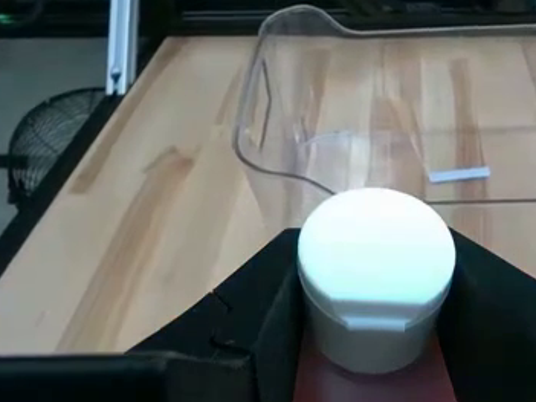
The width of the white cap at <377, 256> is 2.8 cm.
